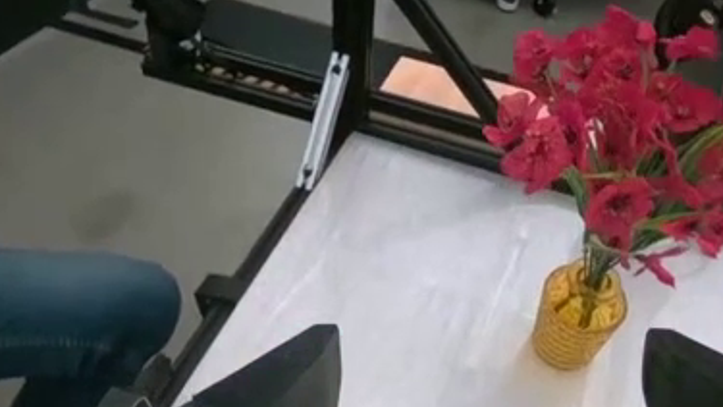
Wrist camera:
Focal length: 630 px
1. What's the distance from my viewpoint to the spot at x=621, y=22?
Its depth is about 32.5 cm.
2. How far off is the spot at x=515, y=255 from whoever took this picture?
Its depth is about 63.7 cm.
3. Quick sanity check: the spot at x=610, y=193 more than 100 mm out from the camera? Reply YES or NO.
YES
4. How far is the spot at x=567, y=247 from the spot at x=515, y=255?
approx 6.0 cm
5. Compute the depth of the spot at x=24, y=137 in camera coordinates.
Estimated at 205.8 cm.
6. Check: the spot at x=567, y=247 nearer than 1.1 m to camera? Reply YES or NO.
YES
